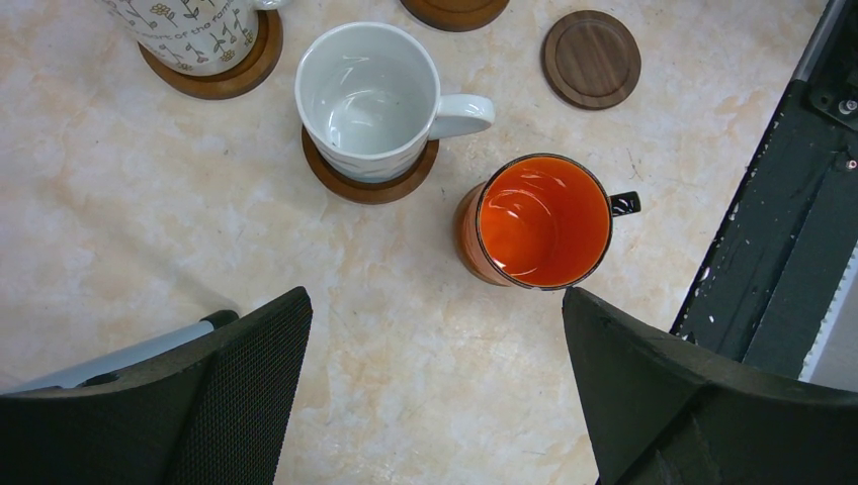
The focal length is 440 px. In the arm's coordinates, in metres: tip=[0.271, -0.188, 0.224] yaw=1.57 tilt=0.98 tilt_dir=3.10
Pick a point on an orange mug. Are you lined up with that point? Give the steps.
Orange mug: at (534, 216)
Spot straight below the gripper: (419, 295)
Error right in the image ≈ 0.095 m
Error up in the image ≈ 0.065 m
Image right, in the arm's axes = (cos(yaw), sin(yaw)) = (cos(1.57), sin(1.57)) = (0.001, 1.000)
Image up, in the arm's axes = (-sin(yaw), cos(yaw)) = (-1.000, 0.001)
Move = error right * image right + error up * image up = 0.095 * (0.001, 1.000) + 0.065 * (-1.000, 0.001) = (-0.065, 0.095) m
New position = tip + move = (0.271, -0.188) + (-0.065, 0.095) = (0.206, -0.093) m
Distance to move = sqrt((-0.065)^2 + 0.095^2) = 0.115 m
Lined up (within 0.02 m)? 0.115 >= 0.02, so no
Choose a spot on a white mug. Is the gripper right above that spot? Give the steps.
White mug: at (373, 106)
Spot straight below the gripper: (419, 295)
Error right in the image ≈ -0.038 m
Error up in the image ≈ 0.150 m
Image right, in the arm's axes = (cos(yaw), sin(yaw)) = (cos(1.57), sin(1.57)) = (0.001, 1.000)
Image up, in the arm's axes = (-sin(yaw), cos(yaw)) = (-1.000, 0.001)
Move = error right * image right + error up * image up = -0.038 * (0.001, 1.000) + 0.150 * (-1.000, 0.001) = (-0.150, -0.038) m
New position = tip + move = (0.271, -0.188) + (-0.150, -0.038) = (0.121, -0.226) m
Distance to move = sqrt((-0.150)^2 + (-0.038)^2) = 0.155 m
Lined up (within 0.02 m)? 0.155 >= 0.02, so no
